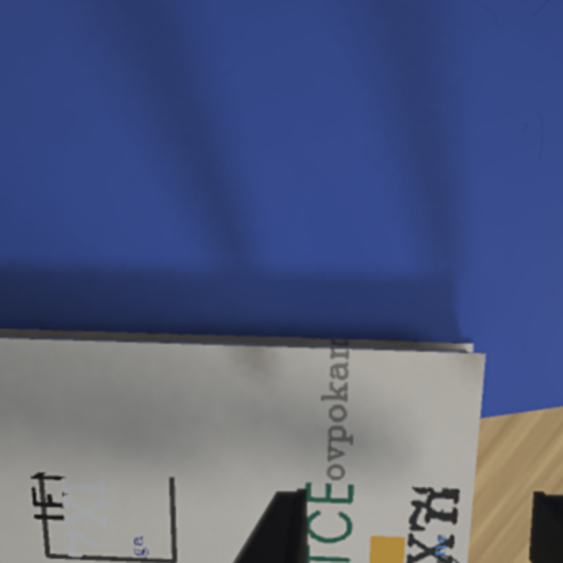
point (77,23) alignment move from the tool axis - 81 mm left, 111 mm up.
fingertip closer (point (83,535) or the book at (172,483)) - The book at (172,483).
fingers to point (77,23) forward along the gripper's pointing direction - 32 mm.
